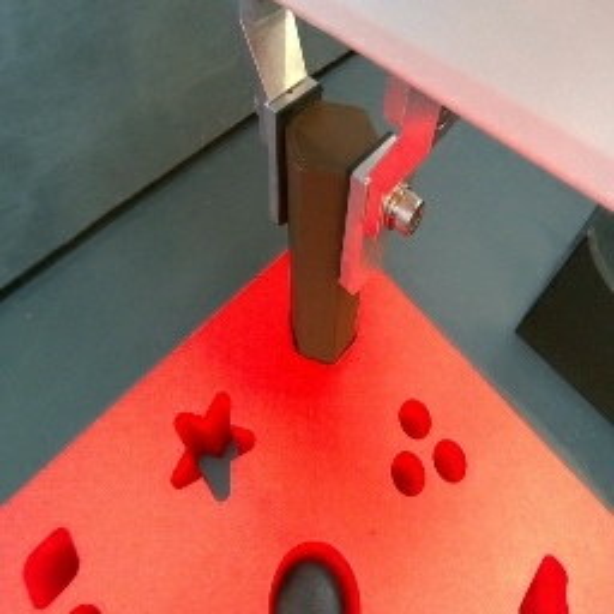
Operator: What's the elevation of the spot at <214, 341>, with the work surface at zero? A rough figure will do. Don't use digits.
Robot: Five centimetres
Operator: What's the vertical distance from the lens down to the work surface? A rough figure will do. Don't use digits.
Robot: Twenty-two centimetres
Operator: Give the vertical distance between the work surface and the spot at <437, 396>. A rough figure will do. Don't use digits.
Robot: Five centimetres
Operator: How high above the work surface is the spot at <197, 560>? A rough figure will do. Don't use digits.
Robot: Five centimetres
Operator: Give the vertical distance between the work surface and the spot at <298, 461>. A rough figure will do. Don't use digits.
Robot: Five centimetres
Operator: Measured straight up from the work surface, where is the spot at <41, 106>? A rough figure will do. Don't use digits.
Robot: Six centimetres
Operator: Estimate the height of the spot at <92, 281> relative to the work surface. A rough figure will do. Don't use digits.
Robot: Zero centimetres
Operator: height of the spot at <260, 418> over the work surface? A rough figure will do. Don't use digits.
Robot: Five centimetres
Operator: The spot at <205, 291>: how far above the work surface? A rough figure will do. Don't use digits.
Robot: Zero centimetres
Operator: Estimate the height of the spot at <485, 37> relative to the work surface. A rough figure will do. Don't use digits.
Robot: Eighteen centimetres
